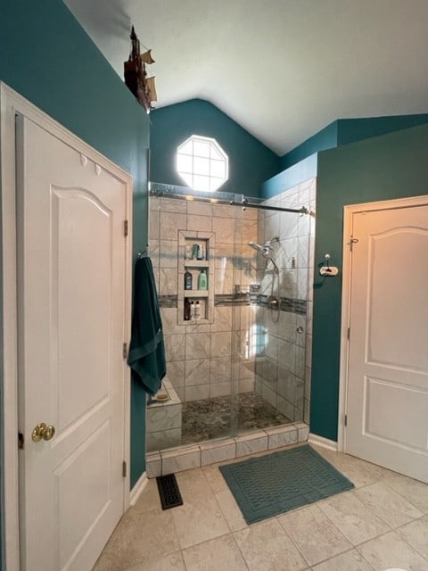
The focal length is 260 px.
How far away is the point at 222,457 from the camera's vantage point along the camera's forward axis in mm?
2219

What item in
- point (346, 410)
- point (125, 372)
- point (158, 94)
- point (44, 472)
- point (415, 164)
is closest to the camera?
point (44, 472)

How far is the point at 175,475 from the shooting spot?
205cm

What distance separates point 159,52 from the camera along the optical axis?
7.08 ft

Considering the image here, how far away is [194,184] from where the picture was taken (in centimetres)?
340

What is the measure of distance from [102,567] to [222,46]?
12.1 ft

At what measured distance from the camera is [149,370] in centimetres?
175

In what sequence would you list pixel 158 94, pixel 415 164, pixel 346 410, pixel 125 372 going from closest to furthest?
pixel 125 372, pixel 415 164, pixel 346 410, pixel 158 94

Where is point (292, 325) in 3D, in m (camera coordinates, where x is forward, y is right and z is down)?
(2.79, 0.84, 0.42)

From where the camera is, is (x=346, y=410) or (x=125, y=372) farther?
(x=346, y=410)

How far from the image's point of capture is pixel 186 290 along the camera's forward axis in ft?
10.1

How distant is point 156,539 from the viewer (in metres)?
1.53

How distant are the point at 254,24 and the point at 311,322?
98.1 inches

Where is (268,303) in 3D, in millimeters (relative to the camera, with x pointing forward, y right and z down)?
(3074, 643, 214)

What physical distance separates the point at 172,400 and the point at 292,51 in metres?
3.14

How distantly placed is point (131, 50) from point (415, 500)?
148 inches

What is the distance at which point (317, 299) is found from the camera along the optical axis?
8.07 ft

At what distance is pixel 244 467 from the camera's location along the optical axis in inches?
84.0

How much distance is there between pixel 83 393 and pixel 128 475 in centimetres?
87

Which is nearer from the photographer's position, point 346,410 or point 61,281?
point 61,281

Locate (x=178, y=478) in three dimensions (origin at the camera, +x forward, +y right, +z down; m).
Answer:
(2.02, -0.27, 1.48)

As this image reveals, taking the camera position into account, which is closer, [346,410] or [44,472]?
[44,472]

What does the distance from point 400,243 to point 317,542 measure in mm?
2082
